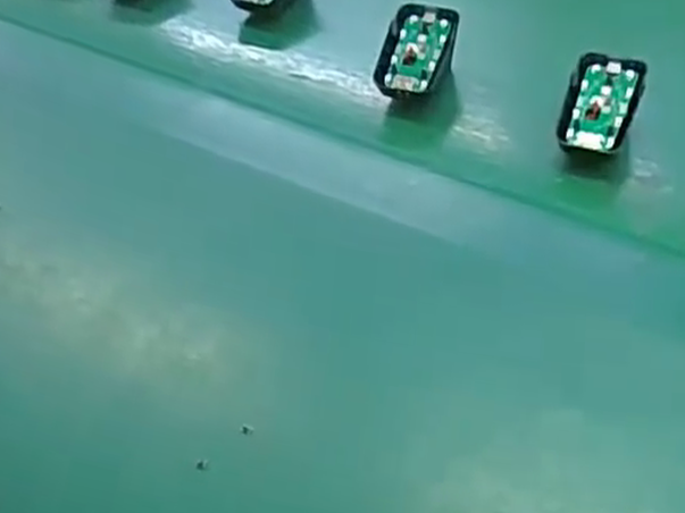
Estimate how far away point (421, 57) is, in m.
0.552
